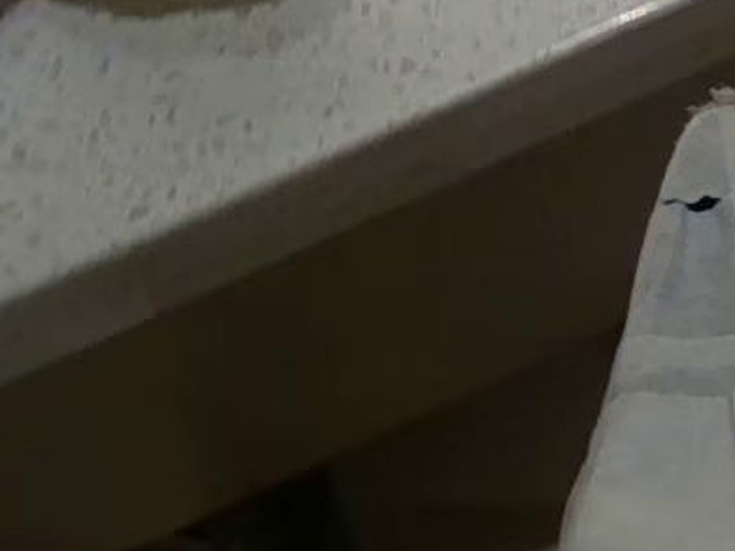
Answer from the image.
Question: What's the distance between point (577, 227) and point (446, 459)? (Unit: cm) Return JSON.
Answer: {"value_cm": 42.4}

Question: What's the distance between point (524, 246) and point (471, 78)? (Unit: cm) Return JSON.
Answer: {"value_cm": 16.8}

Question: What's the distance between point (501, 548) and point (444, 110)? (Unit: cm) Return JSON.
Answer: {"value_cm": 58.2}

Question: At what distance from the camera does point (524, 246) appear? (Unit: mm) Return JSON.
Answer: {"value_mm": 425}

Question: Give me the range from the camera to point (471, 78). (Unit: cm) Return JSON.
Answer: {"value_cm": 26.4}

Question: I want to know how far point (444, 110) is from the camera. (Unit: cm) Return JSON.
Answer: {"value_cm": 26.5}

